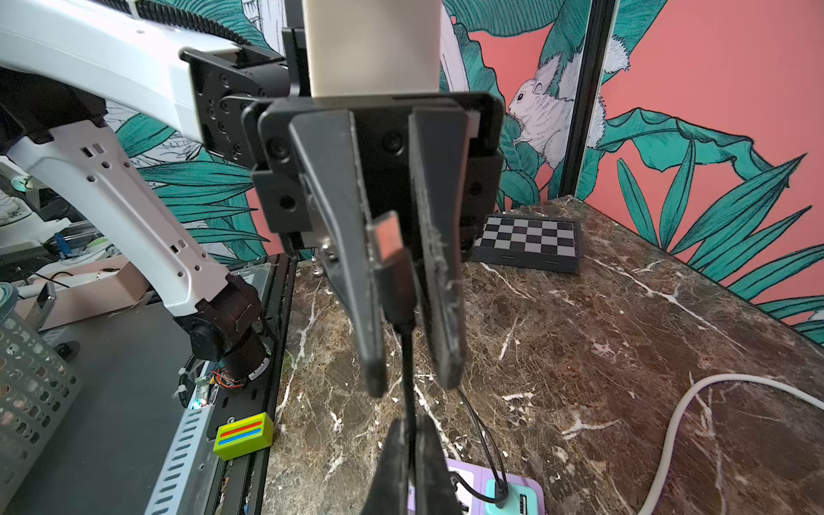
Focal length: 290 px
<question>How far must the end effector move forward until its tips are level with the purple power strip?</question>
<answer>The purple power strip is 10.6cm ahead.</answer>
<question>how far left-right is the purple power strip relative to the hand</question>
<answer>6.6cm to the right, roughly.</answer>
